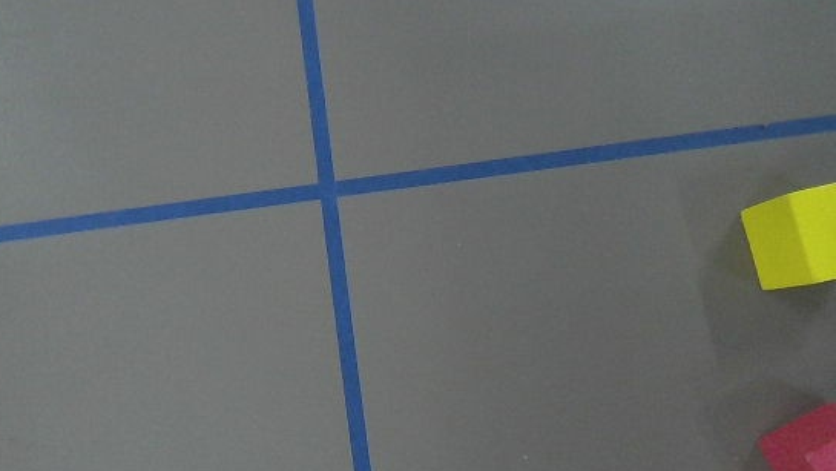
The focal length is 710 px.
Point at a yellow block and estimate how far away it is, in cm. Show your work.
Position in the image: (790, 238)
Endpoints: (786, 194), (803, 286)
Size in the image = √((803 - 786)² + (286 - 194)²) = 94 px
Real size ≈ 5.3 cm
Depth = focal length × real size / size in the image = 710 × 5.3 / 94 = 40.0 cm
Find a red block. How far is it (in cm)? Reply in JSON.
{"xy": [806, 465], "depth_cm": 39.0}
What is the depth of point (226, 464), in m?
0.43
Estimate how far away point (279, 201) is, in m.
0.45
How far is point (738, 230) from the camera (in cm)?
44.2
